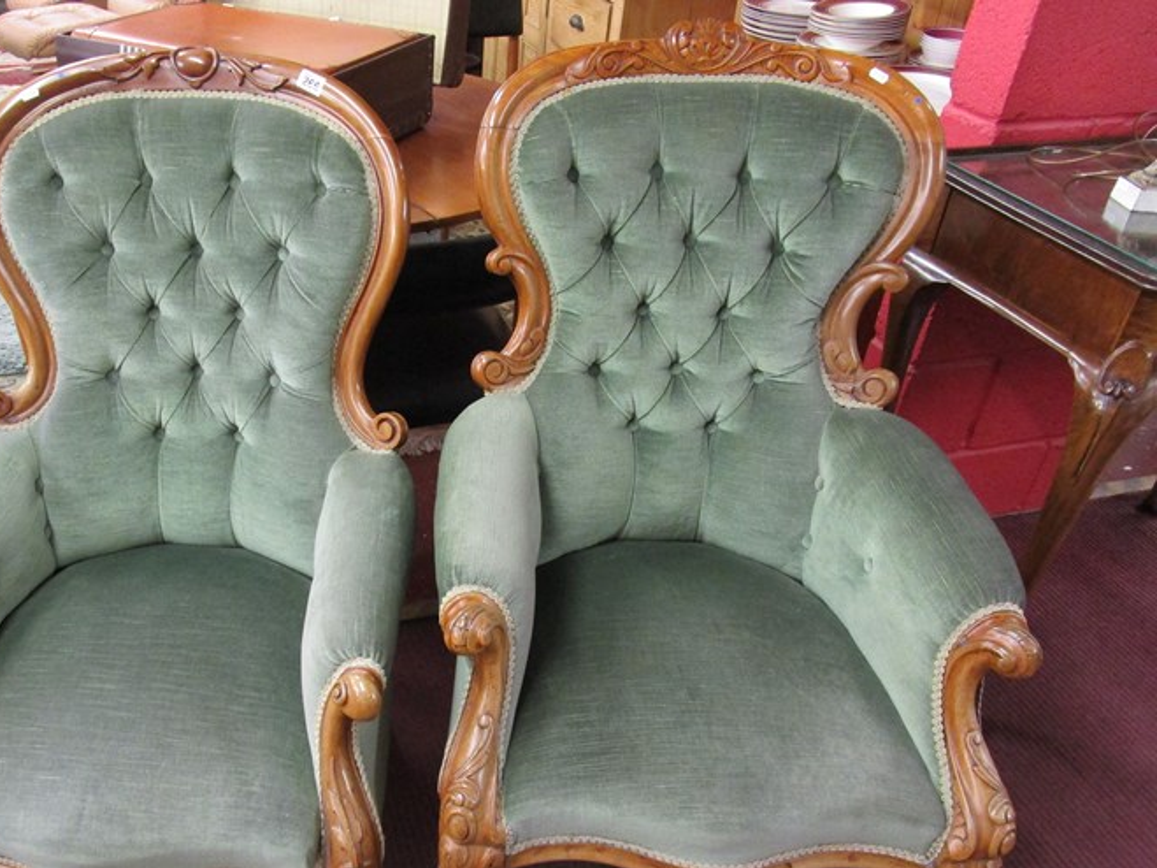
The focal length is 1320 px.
How long would the padded arm roll at <901, 556> be if I held it up to a ruler?
[A] 2.14 metres [B] 0.97 metres [C] 0.44 metres
Answer:
[C] 0.44 metres
In this image, which is closer: the cabriole front leg at <473, 782> or the button-tufted chair back at <687, 292>?
[A] the cabriole front leg [B] the button-tufted chair back
Answer:
[A] the cabriole front leg
Measure how far the padded arm roll at <901, 556> and the green seat cushion at <704, 717> are from each other.
[A] 0.30 metres [B] 0.16 metres
Answer:
[A] 0.30 metres
